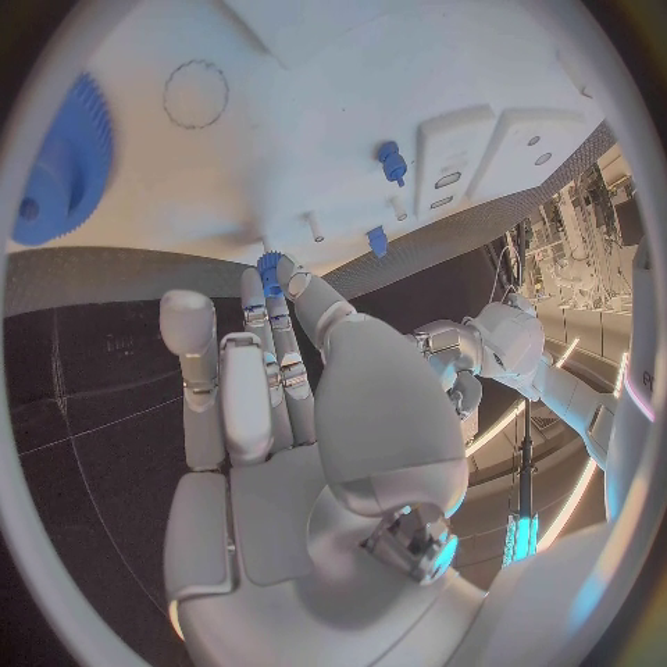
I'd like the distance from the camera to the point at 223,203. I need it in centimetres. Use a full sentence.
The point at 223,203 has a depth from the camera of 9.0 cm.

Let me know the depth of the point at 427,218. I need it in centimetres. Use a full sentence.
Seen from the camera, the point at 427,218 lies at a depth of 20.2 cm.

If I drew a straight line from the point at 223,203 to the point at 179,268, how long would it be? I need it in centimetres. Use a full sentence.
Between the point at 223,203 and the point at 179,268, the distance is 7.8 cm.

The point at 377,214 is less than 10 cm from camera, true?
no

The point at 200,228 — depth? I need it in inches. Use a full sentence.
The z-distance from the camera to the point at 200,228 is 3.9 in.

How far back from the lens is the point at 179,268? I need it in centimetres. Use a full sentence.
Relative to the camera, the point at 179,268 sits at a depth of 12.9 cm.

